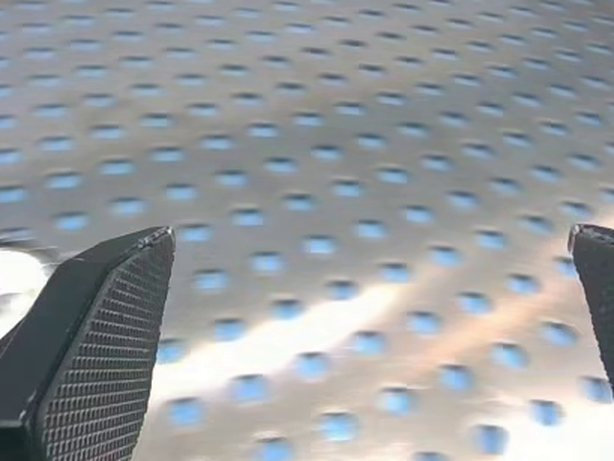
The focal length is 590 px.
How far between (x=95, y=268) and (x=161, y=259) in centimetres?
2.1

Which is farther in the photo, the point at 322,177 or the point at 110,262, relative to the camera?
the point at 322,177

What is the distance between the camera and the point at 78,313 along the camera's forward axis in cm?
6.9

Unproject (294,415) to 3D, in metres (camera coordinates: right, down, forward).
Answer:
(-0.004, 0.059, 0.195)

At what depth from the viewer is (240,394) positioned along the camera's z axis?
0.197 meters

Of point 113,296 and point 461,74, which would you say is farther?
point 461,74

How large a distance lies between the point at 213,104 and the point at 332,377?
12.9 centimetres

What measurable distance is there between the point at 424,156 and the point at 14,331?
207 mm

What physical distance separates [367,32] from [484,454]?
199mm

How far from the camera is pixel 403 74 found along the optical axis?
279 mm

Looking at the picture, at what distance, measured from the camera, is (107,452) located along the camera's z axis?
0.249 ft

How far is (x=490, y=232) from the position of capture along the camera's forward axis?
237 millimetres

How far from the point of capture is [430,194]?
0.799 ft

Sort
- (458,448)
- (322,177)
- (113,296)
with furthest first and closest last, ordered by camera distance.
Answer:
(322,177), (458,448), (113,296)

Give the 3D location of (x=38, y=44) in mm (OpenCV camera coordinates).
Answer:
(-126, -87, 268)

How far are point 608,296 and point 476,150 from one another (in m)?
0.173

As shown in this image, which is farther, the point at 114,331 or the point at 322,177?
the point at 322,177

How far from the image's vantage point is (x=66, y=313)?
7.0 cm

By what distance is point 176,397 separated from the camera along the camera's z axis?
195 mm

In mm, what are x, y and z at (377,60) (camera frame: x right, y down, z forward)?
(34, -82, 282)

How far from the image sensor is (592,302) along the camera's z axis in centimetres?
10.1

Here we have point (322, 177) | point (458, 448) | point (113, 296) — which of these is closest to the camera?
point (113, 296)

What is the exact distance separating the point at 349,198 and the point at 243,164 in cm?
4.5
